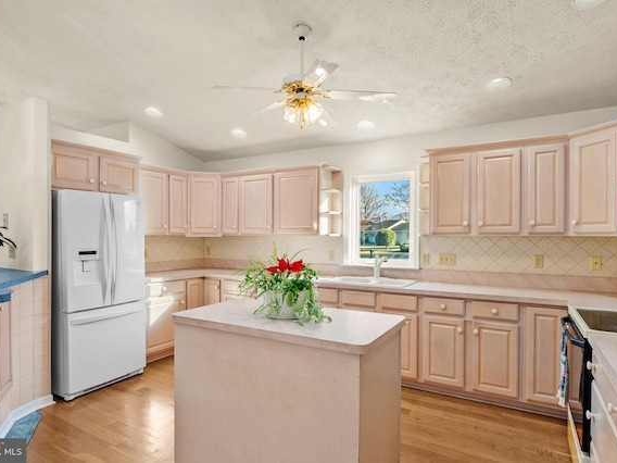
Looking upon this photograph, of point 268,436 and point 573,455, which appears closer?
point 268,436

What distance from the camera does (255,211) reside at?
15.4 ft

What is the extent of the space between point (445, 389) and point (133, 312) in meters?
2.96

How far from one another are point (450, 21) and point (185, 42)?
193cm

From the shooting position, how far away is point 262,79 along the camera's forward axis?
329 cm

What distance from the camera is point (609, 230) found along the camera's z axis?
2.70 metres

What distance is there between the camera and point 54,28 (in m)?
2.91

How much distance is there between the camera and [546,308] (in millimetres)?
2906

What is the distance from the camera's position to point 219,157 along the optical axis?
533 cm

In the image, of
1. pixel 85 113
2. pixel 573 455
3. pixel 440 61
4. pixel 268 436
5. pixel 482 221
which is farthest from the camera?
pixel 85 113

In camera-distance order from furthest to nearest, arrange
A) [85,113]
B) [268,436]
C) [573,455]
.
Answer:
[85,113] → [573,455] → [268,436]

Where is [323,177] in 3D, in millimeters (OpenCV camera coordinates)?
(162, -607, 4307)

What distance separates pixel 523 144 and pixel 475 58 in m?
0.92

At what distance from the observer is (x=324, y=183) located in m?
4.33

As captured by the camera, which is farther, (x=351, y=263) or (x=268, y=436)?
(x=351, y=263)

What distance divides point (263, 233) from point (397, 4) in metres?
2.89

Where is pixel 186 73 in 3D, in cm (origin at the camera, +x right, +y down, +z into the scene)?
(-109, -141, 337)

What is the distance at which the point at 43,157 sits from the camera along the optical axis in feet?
9.80

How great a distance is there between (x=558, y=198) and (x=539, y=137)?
517 mm

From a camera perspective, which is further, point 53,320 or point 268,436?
point 53,320

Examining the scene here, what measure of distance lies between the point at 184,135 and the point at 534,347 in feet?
14.0

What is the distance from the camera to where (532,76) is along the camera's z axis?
9.41 ft

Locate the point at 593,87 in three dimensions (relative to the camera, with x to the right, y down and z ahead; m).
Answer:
(2.16, -1.09, 2.95)
